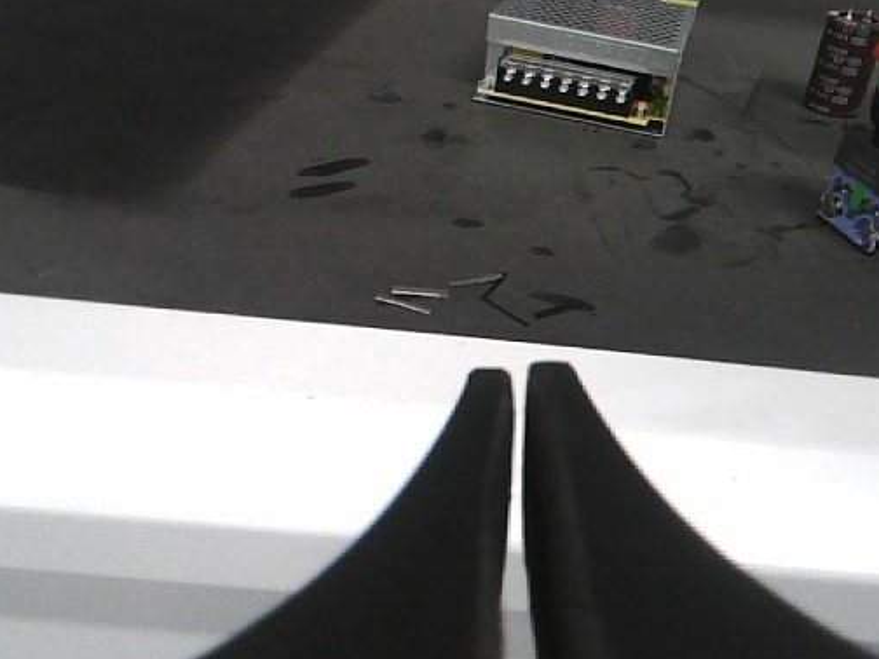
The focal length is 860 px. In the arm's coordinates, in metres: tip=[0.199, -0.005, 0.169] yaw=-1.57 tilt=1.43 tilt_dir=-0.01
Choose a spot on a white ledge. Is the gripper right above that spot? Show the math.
White ledge: pixel (156, 405)
Going straight down, the gripper lands: below the picture
Offset right in the picture ≈ -0.077 m
Offset up in the picture ≈ 0.061 m
Picture right, in the arm's axes = (cos(yaw), sin(yaw)) = (cos(-1.57), sin(-1.57)) = (0.001, -1.000)
Picture up, in the arm's axes = (-sin(yaw), cos(yaw)) = (1.000, 0.001)
Move = offset right * picture right + offset up * picture up = -0.077 * (0.001, -1.000) + 0.061 * (1.000, 0.001) = (0.061, 0.077) m
New position = tip + move = (0.199, -0.005) + (0.061, 0.077) = (0.260, 0.072) m
Length of the move = sqrt(0.061^2 + 0.077^2) = 0.098 m
Lined up (within 0.02 m)? 0.098 >= 0.02, so no
